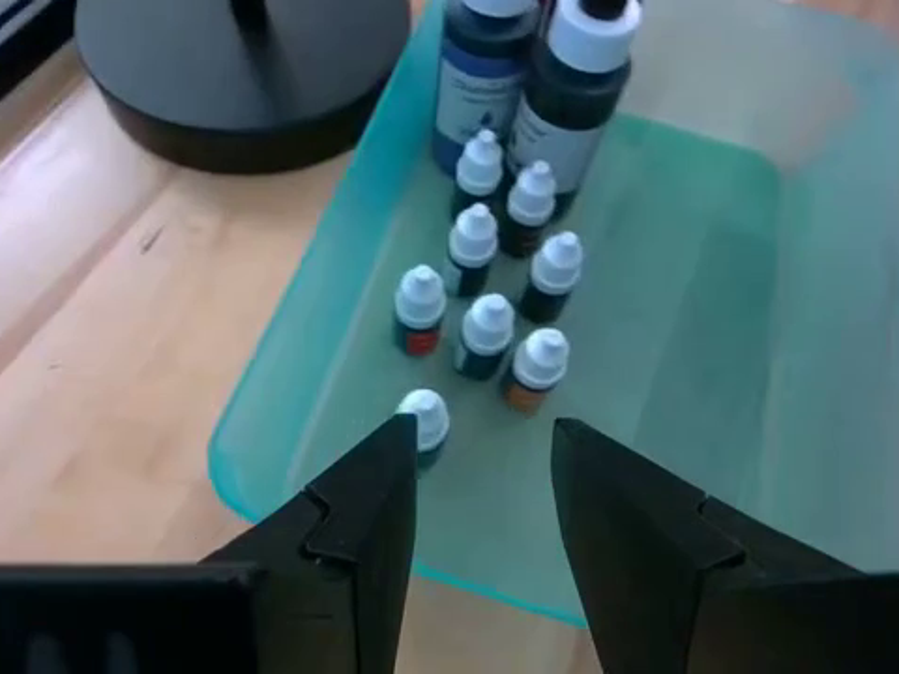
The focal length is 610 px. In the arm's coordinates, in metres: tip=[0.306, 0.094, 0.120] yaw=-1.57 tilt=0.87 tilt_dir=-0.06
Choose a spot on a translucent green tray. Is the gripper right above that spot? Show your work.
Translucent green tray: pixel (733, 324)
Where the gripper would land: (448, 565)
Offset right in the image ≈ 0.122 m
Offset up in the image ≈ 0.098 m
Image right, in the arm's axes = (cos(yaw), sin(yaw)) = (cos(-1.57), sin(-1.57)) = (0.001, -1.000)
Image up, in the arm's axes = (-sin(yaw), cos(yaw)) = (1.000, 0.001)
Move = offset right * image right + offset up * image up = 0.122 * (0.001, -1.000) + 0.098 * (1.000, 0.001) = (0.098, -0.122) m
Target = tip + move = (0.306, 0.094) + (0.098, -0.122) = (0.404, -0.028) m
Length of the move = sqrt(0.098^2 + (-0.122)^2) = 0.156 m
Lined up (within 0.02 m)? 0.156 >= 0.02, so no
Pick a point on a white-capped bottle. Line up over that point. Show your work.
White-capped bottle: pixel (555, 272)
Where the gripper would land: (448, 565)
Offset right in the image ≈ 0.036 m
Offset up in the image ≈ 0.095 m
Image right, in the arm's axes = (cos(yaw), sin(yaw)) = (cos(-1.57), sin(-1.57)) = (0.001, -1.000)
Image up, in the arm's axes = (-sin(yaw), cos(yaw)) = (1.000, 0.001)
Move = offset right * image right + offset up * image up = 0.036 * (0.001, -1.000) + 0.095 * (1.000, 0.001) = (0.095, -0.036) m
Target = tip + move = (0.306, 0.094) + (0.095, -0.036) = (0.401, 0.058) m
Length of the move = sqrt(0.095^2 + (-0.036)^2) = 0.102 m
Already lined up (within 0.02 m)? 0.102 >= 0.02, so no
